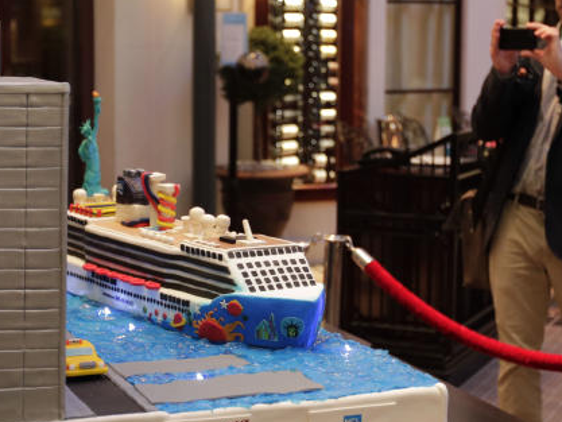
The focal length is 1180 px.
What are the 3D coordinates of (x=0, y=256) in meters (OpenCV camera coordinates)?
(-0.36, 0.06, 1.53)

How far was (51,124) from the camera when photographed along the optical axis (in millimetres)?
1525

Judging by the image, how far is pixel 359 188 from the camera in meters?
6.16

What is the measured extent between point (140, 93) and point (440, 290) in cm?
379

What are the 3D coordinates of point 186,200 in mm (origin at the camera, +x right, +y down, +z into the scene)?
(-741, -86, 9220)

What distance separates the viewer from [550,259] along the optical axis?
3.74 metres

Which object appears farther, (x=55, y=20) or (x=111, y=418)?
(x=55, y=20)

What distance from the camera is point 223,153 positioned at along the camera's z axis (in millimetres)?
9966

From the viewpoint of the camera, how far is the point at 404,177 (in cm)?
601

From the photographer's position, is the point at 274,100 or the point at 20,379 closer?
the point at 20,379

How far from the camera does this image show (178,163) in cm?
963

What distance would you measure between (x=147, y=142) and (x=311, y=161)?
1.83 metres

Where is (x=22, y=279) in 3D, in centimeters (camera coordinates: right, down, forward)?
(-34, 9, 154)

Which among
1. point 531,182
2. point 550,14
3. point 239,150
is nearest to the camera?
point 531,182

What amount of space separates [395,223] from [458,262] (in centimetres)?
38

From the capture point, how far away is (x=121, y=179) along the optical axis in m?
2.66

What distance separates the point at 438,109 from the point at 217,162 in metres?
3.01

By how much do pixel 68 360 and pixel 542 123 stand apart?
227cm

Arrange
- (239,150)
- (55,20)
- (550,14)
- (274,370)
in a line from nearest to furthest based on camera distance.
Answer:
(274,370) < (55,20) < (239,150) < (550,14)

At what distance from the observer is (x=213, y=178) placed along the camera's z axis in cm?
867

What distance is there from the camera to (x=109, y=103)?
875 centimetres

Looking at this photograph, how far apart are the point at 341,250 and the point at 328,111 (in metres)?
7.35
